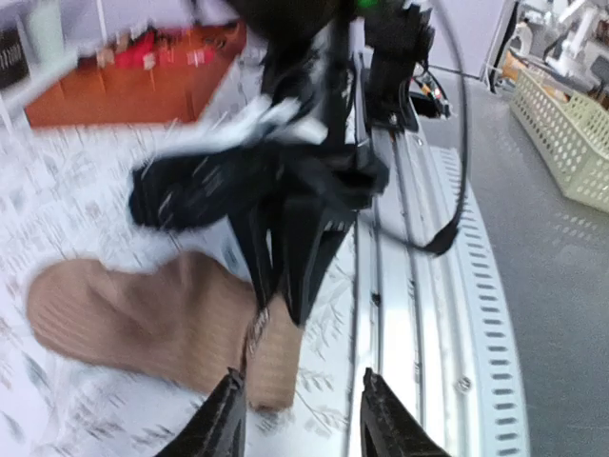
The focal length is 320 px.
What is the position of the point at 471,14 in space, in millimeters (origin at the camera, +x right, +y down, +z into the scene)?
(337, -415, 491)

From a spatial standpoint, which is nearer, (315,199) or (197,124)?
(315,199)

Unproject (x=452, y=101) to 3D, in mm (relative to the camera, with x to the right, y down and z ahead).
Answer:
(249, -202, 470)

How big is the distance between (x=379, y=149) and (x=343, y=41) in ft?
0.616

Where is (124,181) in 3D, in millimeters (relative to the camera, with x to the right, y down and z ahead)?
(-177, -43, 290)

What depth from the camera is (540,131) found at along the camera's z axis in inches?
15.37

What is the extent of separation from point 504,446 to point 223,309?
0.211 metres

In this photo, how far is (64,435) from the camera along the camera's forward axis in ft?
0.443

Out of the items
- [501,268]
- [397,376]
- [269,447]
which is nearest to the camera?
[269,447]

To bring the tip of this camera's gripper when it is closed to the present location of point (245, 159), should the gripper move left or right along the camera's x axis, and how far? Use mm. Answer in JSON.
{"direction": "left", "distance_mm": 20}

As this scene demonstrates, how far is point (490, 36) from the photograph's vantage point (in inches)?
20.19

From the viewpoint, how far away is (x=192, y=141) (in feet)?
0.311

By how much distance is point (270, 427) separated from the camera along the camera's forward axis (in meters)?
0.162

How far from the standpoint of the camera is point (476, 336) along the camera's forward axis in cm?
20.4

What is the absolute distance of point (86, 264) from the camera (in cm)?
20.8

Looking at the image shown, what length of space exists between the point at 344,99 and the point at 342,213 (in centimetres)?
6.7

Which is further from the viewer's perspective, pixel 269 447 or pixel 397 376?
pixel 397 376

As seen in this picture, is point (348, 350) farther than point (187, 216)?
Yes

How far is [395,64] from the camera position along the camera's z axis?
37.9 cm

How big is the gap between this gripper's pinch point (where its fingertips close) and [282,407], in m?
0.075

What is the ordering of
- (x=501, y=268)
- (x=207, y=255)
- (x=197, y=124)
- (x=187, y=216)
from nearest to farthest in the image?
(x=187, y=216)
(x=207, y=255)
(x=501, y=268)
(x=197, y=124)

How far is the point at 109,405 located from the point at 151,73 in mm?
403

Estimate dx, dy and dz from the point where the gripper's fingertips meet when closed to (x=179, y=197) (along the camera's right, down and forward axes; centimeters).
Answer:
(-3.6, -5.9, -0.5)

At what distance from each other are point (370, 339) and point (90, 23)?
2.823 ft

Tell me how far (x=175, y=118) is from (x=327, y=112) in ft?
0.815

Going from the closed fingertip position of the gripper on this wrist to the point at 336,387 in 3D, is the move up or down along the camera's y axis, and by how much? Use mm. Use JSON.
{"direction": "down", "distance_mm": 48}

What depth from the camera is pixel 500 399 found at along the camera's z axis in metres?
0.171
